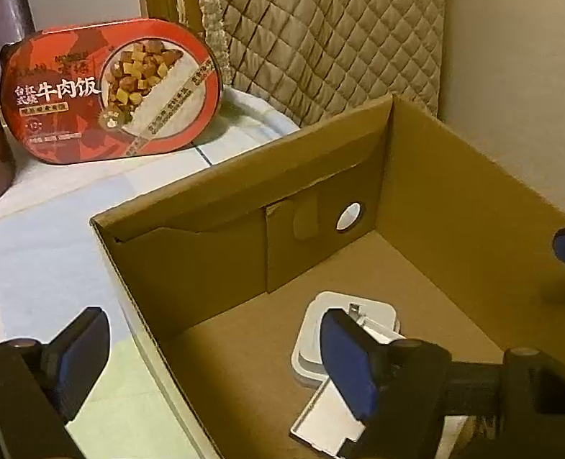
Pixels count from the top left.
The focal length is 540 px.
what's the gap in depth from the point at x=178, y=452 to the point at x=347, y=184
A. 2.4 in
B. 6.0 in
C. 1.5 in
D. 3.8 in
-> A
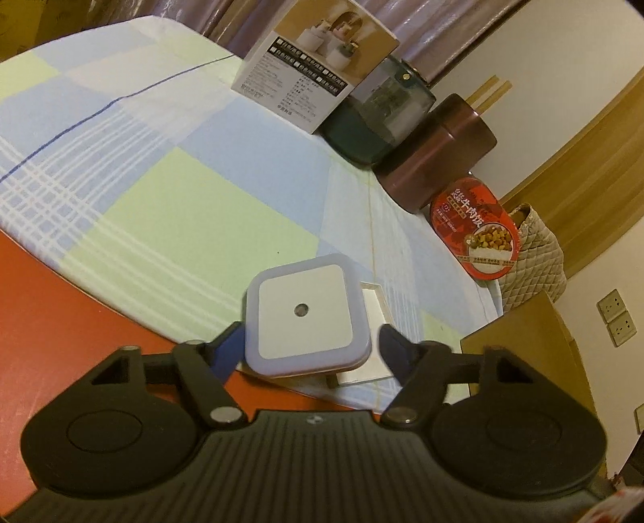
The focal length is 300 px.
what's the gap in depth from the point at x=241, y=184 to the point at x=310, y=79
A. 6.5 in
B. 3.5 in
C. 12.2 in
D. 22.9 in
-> B
